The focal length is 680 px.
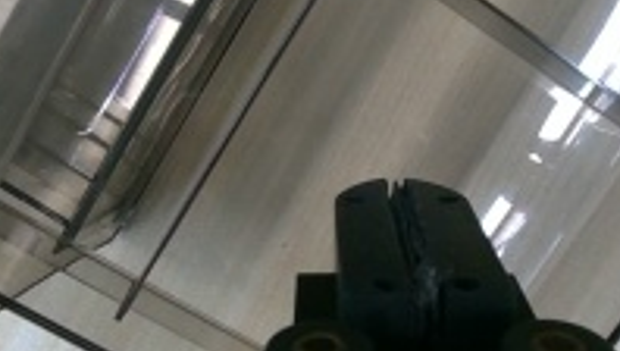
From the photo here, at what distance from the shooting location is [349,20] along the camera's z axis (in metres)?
0.153

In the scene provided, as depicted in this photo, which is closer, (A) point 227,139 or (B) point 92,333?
(B) point 92,333

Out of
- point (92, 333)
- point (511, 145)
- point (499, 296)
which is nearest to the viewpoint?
point (499, 296)

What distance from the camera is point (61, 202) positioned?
0.532 feet

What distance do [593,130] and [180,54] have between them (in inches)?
3.77

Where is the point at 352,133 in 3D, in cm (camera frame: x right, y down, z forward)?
(1.0, -1.0, 15.7)

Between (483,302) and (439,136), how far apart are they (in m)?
0.082

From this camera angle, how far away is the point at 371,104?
155 mm

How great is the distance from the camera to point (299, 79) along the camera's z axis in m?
0.155

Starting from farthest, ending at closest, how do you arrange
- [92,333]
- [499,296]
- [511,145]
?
[511,145] → [92,333] → [499,296]

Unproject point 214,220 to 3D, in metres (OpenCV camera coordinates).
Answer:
(-0.022, 0.011, 0.162)

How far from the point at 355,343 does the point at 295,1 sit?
3.90 inches

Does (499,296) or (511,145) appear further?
(511,145)

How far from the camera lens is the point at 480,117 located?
0.154 metres

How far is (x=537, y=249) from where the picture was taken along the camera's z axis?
158 mm

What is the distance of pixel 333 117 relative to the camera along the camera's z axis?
0.156 metres

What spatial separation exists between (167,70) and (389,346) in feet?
0.323

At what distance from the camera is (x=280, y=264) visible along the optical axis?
0.532ft

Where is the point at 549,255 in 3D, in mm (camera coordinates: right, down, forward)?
(57, 19, 158)

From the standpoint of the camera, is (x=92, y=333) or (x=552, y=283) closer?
(x=92, y=333)

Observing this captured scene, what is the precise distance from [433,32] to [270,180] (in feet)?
0.164

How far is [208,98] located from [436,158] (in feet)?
0.178

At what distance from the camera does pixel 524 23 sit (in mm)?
150
